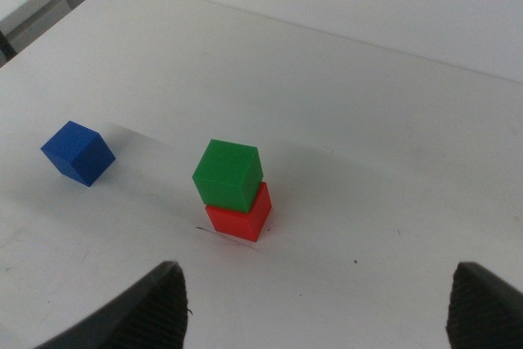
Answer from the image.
**Question:** How distant is the green cube at (228,175) from the gripper fingertips?
(A) 16 cm
(B) 30 cm
(C) 110 cm
(D) 58 cm
**Answer:** (B)

**Question:** For the red cube at (240,224), what's the left/right correction for the gripper?
(A) right by 6 cm
(B) left by 6 cm
**Answer:** (B)

**Question:** How much more forward travel do the fingers need to be level with the red cube at (240,224)?
(A) 14 cm
(B) 31 cm
(C) 6 cm
**Answer:** (B)

